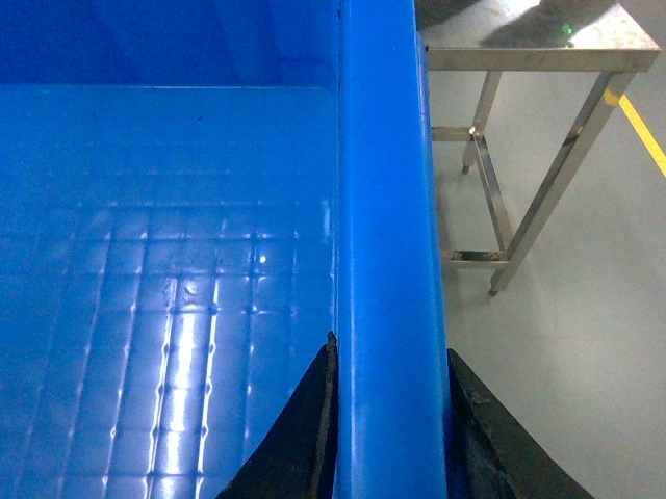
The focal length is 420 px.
Please report how much more distance separates the camera from pixel column 304, row 197 than from pixel column 269, row 397.
A: 0.087 m
B: 0.057 m
C: 0.037 m
D: 0.134 m
C
Of pixel column 310, row 136 and pixel column 228, row 368, which sits deeper in the scene?
A: pixel column 228, row 368
B: pixel column 310, row 136
B
Camera distance of pixel column 26, row 423?
A: 0.391 m
B: 0.208 m
B
Distance of pixel column 149, row 340 from the lens?
A: 0.791 m
B: 0.221 m
C: 0.338 m
D: 0.517 m
B
What's the z-distance of pixel column 55, row 454 from the camera?
A: 0.300 m
B: 0.203 m
B
